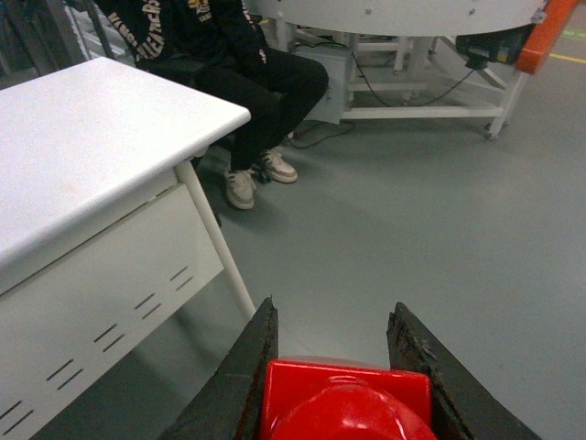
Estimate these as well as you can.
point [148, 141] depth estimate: 59.1 cm
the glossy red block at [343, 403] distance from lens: 6.3 cm
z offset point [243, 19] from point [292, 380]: 130.9 cm
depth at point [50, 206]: 48.1 cm
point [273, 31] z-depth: 157.5 cm
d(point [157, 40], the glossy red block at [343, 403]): 148.3 cm
